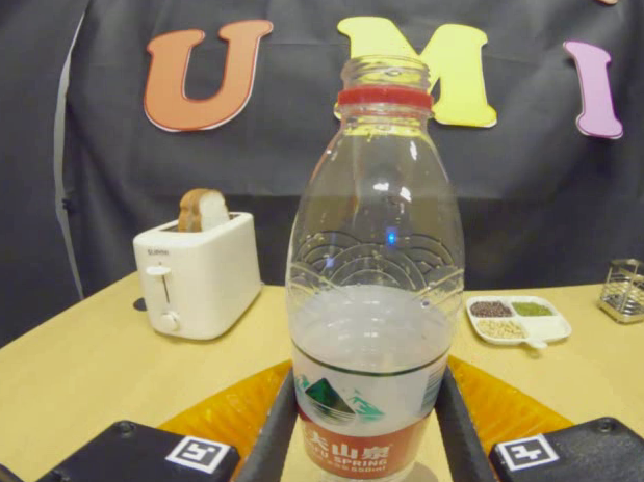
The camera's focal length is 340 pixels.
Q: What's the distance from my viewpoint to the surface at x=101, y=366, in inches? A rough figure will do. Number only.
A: 14
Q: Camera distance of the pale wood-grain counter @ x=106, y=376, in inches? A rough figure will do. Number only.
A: 13
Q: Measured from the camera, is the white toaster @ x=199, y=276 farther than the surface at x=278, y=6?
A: No
